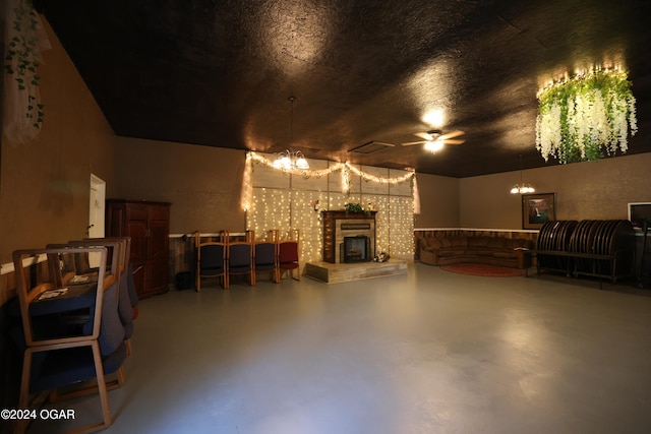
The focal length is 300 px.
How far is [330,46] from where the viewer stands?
2674 millimetres

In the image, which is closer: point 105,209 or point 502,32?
point 502,32

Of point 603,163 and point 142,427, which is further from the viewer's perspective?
point 603,163

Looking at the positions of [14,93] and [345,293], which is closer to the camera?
[14,93]

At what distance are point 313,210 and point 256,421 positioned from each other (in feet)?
18.5

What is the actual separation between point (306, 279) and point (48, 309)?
17.2ft

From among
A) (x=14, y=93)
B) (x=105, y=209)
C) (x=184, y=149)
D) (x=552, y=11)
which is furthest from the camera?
(x=184, y=149)

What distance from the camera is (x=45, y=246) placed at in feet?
7.92

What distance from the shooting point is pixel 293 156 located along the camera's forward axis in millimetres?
4645

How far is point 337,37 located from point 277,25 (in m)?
0.51

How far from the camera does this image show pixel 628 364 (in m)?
2.82

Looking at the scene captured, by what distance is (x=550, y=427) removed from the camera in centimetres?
196

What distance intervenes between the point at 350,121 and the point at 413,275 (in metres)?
4.25

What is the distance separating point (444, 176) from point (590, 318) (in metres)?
6.90

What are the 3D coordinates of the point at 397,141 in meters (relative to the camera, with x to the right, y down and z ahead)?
(1.42, -1.49, 5.91)

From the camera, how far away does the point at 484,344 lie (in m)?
3.28

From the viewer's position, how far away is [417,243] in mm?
9641

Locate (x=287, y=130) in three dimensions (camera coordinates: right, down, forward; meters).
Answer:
(-0.66, -1.50, 5.18)

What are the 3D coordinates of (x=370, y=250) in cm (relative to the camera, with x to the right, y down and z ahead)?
(119, 88, 785)

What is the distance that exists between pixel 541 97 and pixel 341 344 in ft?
12.1

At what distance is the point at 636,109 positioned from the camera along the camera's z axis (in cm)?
426

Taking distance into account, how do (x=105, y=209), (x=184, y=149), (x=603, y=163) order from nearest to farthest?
(x=105, y=209) → (x=184, y=149) → (x=603, y=163)

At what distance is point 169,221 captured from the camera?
574cm
